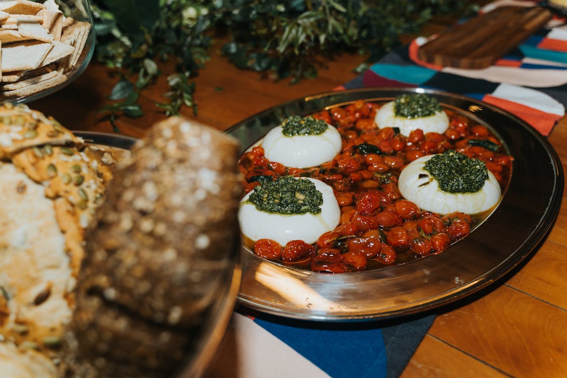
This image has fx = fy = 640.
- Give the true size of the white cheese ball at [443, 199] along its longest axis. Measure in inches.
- 4.0 in.
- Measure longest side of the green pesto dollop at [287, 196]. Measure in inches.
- 2.8 in.
